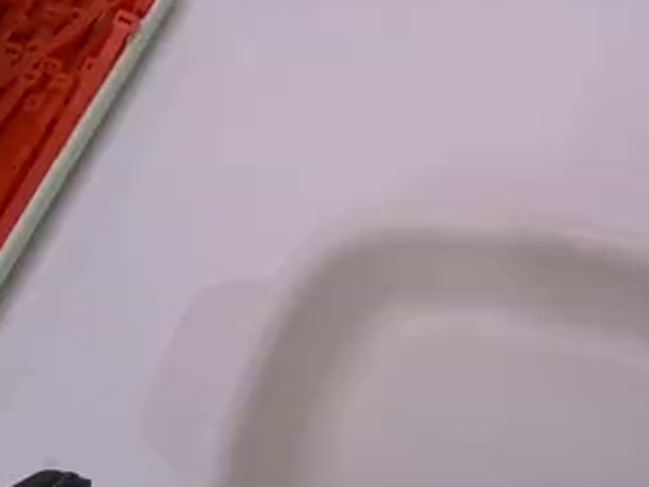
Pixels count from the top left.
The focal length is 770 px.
How far is the shallow white dish at pixel column 560, row 256 from where the picture was taken? A rough figure will do.
=> approximately 242 mm
I'd like to know which is nearer the camera: the spot at column 548, row 172 or the spot at column 359, row 232.
=> the spot at column 359, row 232
Is the spot at column 156, row 242 located more distant from the camera compared to the spot at column 188, row 470? Answer yes or no.
=> yes
Report the depth value at the spot at column 221, row 341. A rough figure will do.
=> approximately 289 mm
What is the true 3D distance from the shallow white dish at pixel column 560, row 256 to the spot at column 548, row 172? A rough figure will do.
=> approximately 62 mm
How far is the spot at column 22, row 427 away from the spot at column 221, row 341? A rough figure will do.
=> approximately 75 mm
Give me the depth of the spot at column 186, row 55. A rough figure will do.
=> approximately 365 mm
Measure the straight-line distance from the spot at column 186, row 55 to the spot at column 359, row 232. A rough figure will do.
=> approximately 158 mm
